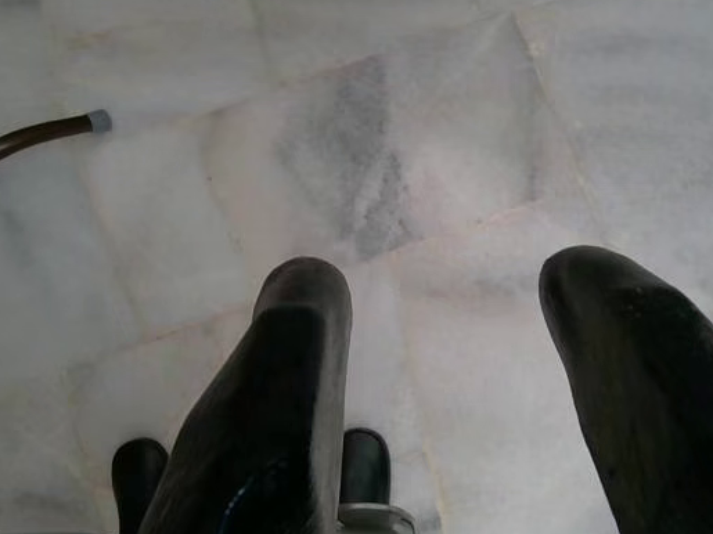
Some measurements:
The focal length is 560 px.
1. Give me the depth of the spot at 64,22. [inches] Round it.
30 in.
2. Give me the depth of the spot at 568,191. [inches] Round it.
26 in.
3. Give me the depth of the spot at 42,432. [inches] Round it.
27 in.
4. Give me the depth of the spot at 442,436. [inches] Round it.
25 in.
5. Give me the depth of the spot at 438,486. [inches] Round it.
25 in.
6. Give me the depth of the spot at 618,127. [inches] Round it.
27 in.
